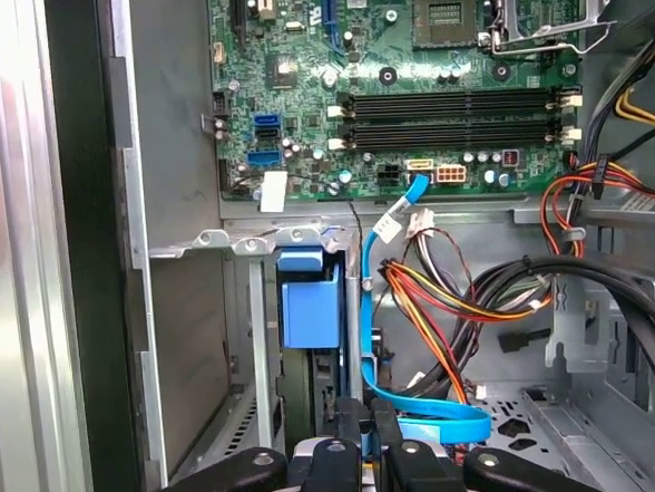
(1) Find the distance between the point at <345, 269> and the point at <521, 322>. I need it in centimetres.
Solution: The segment joining the point at <345, 269> and the point at <521, 322> has a length of 19.7 centimetres.
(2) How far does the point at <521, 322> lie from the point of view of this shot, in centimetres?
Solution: In this image, the depth of the point at <521, 322> is roughly 31.9 centimetres.
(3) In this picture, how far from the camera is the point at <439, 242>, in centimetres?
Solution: The point at <439, 242> sits 31.4 centimetres from the camera.
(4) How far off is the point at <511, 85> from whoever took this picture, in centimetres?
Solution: The point at <511, 85> lies at roughly 28.8 centimetres from the camera.
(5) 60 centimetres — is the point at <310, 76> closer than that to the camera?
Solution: yes
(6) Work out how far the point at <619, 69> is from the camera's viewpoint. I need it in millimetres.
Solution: From the viewpoint of this photo, the point at <619, 69> is 289 millimetres away.
